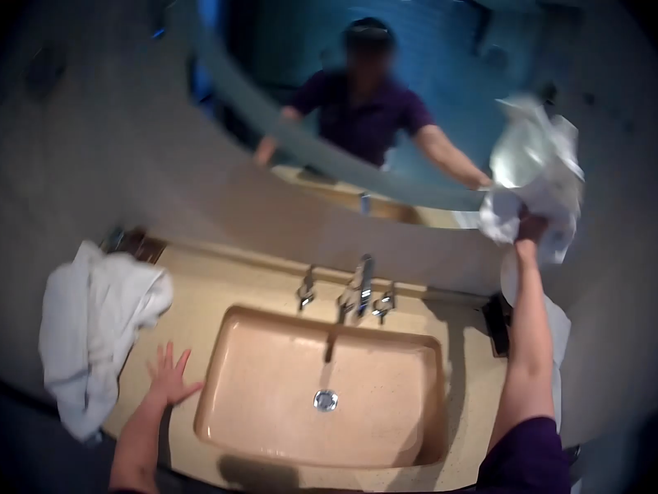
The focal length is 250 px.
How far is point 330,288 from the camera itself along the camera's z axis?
65.6 cm

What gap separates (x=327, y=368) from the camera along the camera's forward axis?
0.62 metres

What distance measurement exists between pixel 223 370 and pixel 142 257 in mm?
389

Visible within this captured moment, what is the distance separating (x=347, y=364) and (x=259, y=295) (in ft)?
0.99

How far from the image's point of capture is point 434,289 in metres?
0.67

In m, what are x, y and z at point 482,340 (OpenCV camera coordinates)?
(0.459, 0.279, 0.617)

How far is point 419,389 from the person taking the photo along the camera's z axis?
60.5cm

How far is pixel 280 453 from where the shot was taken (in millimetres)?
436

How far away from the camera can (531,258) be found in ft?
1.08

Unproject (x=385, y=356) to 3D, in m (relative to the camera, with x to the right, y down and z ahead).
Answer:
(0.163, 0.315, 0.671)

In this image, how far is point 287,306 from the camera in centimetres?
60.0

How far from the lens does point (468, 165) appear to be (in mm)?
559

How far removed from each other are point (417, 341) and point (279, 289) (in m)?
0.45

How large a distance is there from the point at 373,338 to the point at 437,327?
0.624ft

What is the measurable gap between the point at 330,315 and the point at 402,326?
0.19 meters

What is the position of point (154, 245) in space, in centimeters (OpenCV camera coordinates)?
(-48.1, -0.6, 57.7)

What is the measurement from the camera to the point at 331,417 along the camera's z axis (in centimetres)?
54.1
